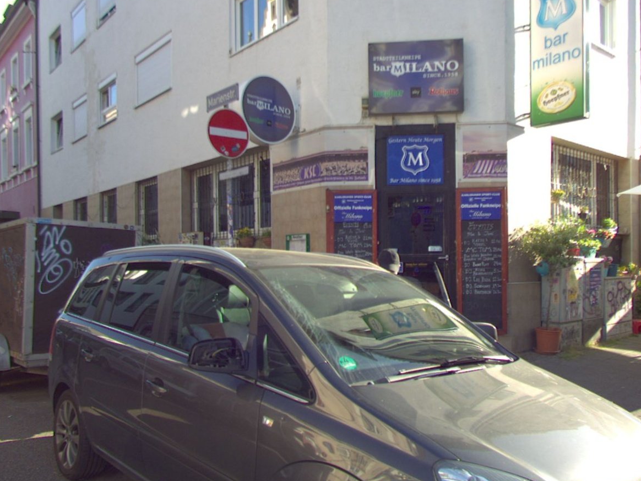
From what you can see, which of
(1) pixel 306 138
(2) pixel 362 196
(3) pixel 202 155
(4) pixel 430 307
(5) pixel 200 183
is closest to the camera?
(4) pixel 430 307

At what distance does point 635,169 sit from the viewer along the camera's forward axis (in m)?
11.0

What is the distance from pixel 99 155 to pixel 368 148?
10173 mm

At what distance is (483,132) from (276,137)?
3.02m

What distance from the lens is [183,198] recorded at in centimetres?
1175

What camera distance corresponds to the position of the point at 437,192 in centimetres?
795

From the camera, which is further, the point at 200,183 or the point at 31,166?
the point at 31,166

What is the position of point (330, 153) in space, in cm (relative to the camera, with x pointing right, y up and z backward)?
(15, 124, -809)

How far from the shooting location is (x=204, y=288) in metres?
5.16

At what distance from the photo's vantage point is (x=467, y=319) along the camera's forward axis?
316cm

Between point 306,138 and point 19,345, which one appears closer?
point 19,345

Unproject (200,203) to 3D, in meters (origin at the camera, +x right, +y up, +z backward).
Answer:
(-2.58, 0.77, -11.87)

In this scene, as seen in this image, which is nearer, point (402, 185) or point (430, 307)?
point (430, 307)

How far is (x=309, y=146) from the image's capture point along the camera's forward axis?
8364 mm

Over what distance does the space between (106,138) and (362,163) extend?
9.76 m

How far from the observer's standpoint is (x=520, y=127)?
26.4ft

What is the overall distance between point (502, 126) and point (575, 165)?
293 centimetres

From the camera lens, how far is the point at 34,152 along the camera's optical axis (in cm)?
2087

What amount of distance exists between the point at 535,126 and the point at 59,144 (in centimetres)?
1706

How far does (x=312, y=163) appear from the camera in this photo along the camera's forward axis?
27.4ft

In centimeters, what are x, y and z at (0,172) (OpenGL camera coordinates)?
(-1488, 305, -2576)

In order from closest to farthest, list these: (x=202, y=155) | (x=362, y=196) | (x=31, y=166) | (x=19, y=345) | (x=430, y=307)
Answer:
(x=430, y=307)
(x=19, y=345)
(x=362, y=196)
(x=202, y=155)
(x=31, y=166)

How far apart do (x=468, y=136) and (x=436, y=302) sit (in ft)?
16.9
